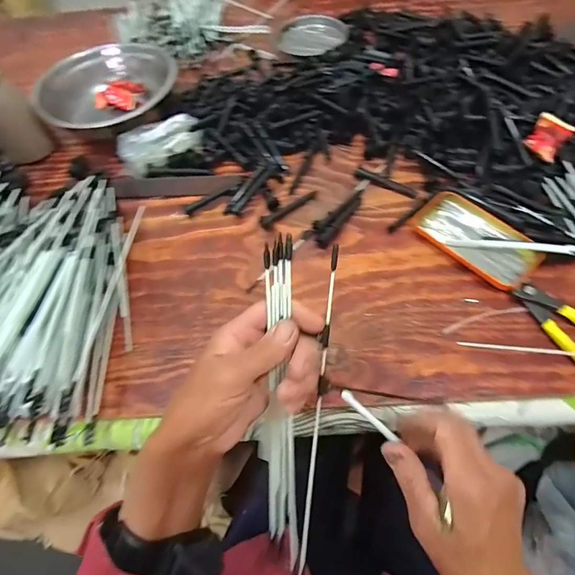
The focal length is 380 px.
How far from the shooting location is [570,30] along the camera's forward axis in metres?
0.67

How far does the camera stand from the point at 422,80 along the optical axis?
600 millimetres

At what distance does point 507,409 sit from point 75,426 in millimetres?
471

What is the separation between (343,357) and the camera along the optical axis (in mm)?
416

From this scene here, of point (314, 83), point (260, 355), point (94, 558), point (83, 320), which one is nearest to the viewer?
point (260, 355)

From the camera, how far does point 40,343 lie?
395 mm

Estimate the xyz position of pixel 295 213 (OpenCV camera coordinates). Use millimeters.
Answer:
(13, -103, 522)

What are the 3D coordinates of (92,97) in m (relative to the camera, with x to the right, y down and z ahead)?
(-0.346, -0.341, 0.703)

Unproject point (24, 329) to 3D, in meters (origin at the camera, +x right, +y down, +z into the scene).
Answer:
(-0.255, 0.041, 0.389)

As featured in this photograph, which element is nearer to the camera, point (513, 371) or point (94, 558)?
point (94, 558)

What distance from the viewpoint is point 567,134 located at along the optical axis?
494 millimetres

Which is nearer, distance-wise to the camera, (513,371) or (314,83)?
(513,371)

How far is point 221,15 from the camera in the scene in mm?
833

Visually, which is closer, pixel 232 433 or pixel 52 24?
pixel 232 433

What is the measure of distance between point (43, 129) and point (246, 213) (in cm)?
41.0

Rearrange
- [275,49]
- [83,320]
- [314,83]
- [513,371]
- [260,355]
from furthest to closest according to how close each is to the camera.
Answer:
1. [275,49]
2. [314,83]
3. [83,320]
4. [513,371]
5. [260,355]

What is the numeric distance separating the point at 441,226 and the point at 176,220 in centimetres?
36.4

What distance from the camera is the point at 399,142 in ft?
1.83

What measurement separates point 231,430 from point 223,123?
1.621 ft

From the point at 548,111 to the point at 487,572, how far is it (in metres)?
0.57

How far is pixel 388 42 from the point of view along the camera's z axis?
683 millimetres

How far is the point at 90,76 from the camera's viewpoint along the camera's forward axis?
69.2 cm

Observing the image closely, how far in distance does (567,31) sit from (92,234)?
0.89 m
